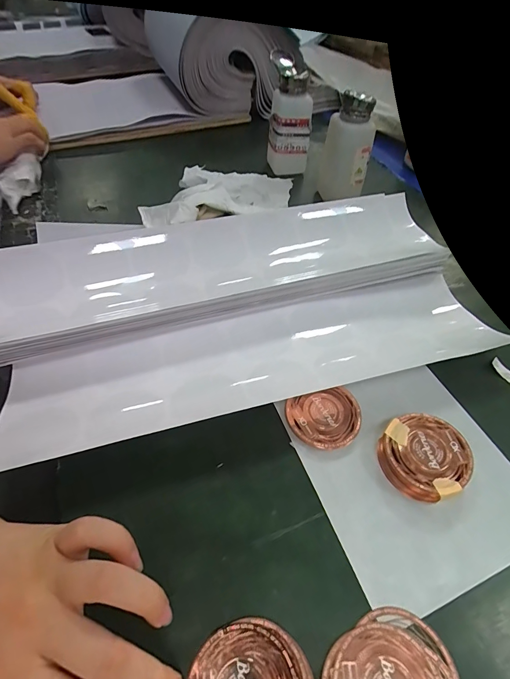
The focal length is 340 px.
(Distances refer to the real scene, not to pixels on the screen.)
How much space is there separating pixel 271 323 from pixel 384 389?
12.2cm

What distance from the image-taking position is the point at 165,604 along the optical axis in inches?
7.16

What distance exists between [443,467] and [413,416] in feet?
0.135

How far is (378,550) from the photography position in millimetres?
229

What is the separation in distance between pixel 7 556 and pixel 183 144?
2.037ft

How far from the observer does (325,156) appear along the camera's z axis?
47.5 centimetres

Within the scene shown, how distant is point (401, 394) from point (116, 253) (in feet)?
0.975

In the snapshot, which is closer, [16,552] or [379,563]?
[16,552]

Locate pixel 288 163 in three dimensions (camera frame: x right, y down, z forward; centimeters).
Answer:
(5.2, -27.3, 52.8)

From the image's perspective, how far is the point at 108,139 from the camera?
60.3cm

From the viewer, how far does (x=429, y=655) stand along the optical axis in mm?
196

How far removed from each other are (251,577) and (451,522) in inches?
5.69

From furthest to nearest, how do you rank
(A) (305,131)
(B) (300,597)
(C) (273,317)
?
(A) (305,131), (C) (273,317), (B) (300,597)

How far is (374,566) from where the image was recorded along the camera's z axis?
22.3cm

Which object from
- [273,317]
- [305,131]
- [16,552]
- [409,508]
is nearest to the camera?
[16,552]

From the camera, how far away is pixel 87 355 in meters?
0.313

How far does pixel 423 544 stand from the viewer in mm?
232

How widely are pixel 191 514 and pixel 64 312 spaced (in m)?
0.222

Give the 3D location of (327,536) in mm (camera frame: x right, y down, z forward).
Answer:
(50, 134, 232)

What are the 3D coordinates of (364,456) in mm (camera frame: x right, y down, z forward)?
(86, 92, 268)

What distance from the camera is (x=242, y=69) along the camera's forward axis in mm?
613

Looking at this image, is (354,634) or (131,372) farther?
(131,372)

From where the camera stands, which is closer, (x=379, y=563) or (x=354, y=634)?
(x=354, y=634)
